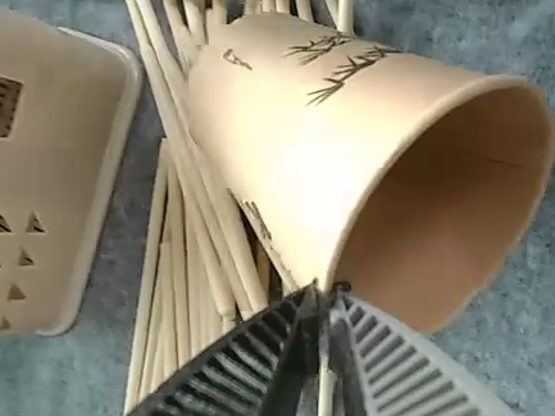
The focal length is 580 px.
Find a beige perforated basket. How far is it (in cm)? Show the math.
Position in the image: (49, 158)
Opposite edges: (37, 19), (37, 333)
Size in pixels = 333 - 19 = 314 px
True size ≈ 13.7 cm
Distance from the camera = focal length × true size / size in pixels = 580 × 13.7 / 314 = 25.3 cm
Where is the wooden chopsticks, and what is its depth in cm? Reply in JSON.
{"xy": [185, 176], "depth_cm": 24.0}
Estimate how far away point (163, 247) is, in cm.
24.9
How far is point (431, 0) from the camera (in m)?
0.210
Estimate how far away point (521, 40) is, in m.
0.198
